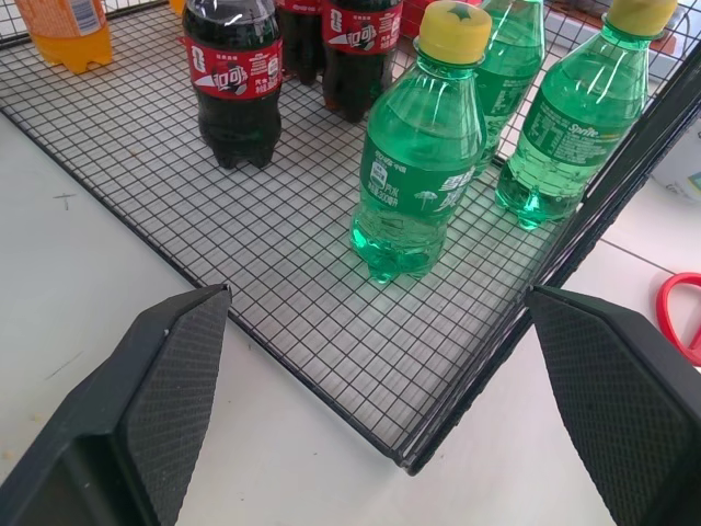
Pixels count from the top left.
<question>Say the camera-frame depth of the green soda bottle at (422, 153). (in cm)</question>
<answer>about 21.0 cm</answer>
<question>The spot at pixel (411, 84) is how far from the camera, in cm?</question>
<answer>about 20.3 cm</answer>
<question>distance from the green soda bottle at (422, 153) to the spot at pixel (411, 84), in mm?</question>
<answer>about 32 mm</answer>
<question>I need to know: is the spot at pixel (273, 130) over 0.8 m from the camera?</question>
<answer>nope</answer>
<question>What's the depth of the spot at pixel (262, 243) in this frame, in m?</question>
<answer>about 0.305 m</answer>
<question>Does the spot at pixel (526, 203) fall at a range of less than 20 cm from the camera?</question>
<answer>nope</answer>
